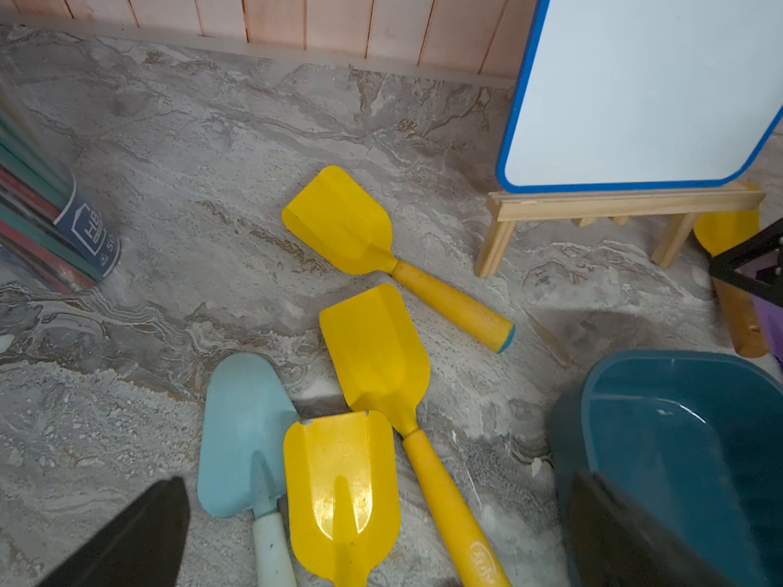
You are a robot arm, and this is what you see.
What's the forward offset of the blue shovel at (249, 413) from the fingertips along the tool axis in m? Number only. 0.132
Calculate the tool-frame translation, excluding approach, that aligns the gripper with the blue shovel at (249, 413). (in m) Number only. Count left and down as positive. (0.083, 0.113)
